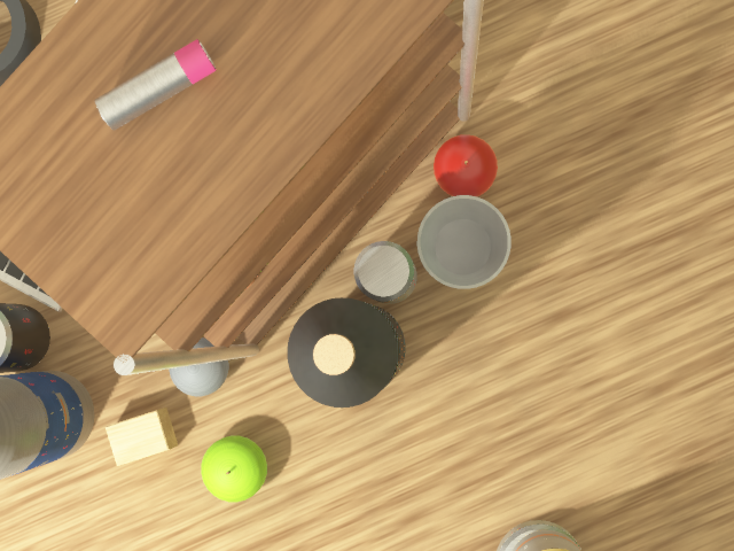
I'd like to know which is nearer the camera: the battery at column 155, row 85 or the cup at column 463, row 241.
battery

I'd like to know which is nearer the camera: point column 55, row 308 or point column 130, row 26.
point column 130, row 26

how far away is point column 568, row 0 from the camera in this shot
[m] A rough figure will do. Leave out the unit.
1.3

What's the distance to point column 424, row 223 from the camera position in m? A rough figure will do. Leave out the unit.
1.2

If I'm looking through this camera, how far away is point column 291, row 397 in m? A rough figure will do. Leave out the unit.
1.3

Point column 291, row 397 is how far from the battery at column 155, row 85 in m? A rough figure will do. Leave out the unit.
0.6

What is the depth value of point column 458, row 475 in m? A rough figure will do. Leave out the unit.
1.3

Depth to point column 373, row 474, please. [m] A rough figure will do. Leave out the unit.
1.3

